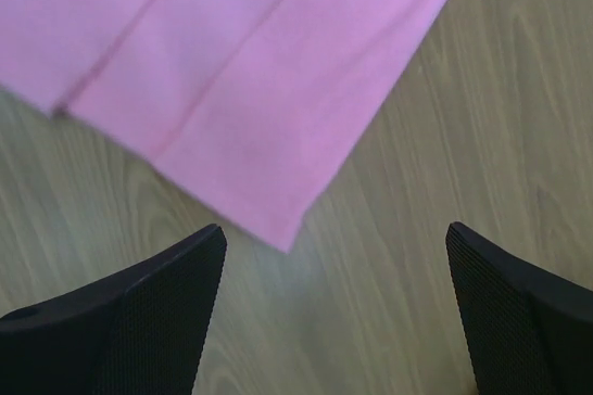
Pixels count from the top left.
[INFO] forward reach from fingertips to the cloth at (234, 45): 0.139 m
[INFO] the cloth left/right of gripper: Left
